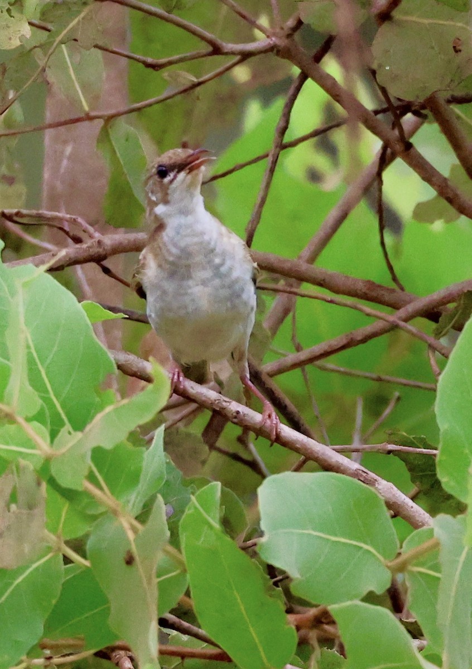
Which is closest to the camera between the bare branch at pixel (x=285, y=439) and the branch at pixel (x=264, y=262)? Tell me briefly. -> Closer: the bare branch
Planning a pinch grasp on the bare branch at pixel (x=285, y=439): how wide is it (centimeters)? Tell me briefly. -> Looks like 0.7 centimetres.
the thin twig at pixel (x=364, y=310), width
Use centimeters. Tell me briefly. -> 0.4 centimetres or so.
